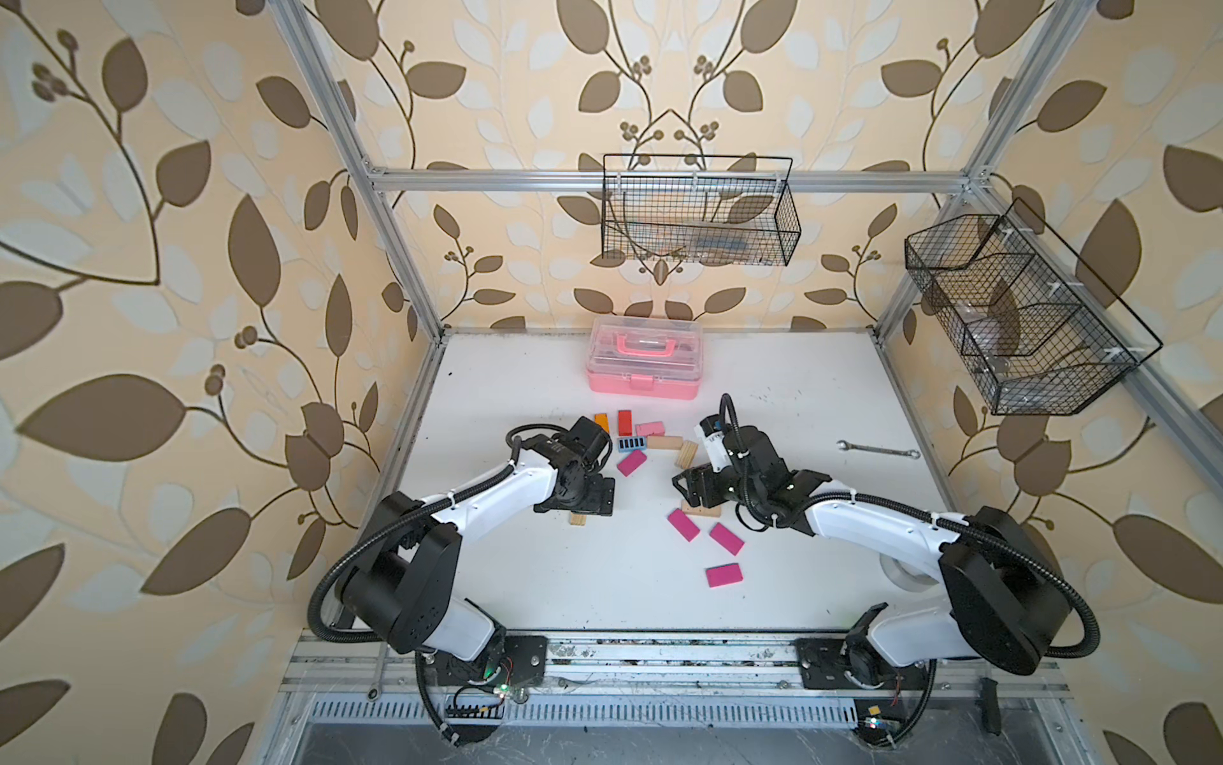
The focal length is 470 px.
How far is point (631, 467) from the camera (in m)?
0.979
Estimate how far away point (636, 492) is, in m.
0.980
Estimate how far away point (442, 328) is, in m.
1.265
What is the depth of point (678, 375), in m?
1.037
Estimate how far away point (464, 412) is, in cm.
108.3
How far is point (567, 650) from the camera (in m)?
0.768
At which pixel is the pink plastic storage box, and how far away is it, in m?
(650, 357), 1.016 m
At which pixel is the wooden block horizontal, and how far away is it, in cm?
(661, 441), 101.6 cm
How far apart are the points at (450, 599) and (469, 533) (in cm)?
6.7
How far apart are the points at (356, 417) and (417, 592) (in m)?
0.625
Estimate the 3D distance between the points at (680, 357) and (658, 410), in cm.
14.3
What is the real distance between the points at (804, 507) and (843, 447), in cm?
47.2
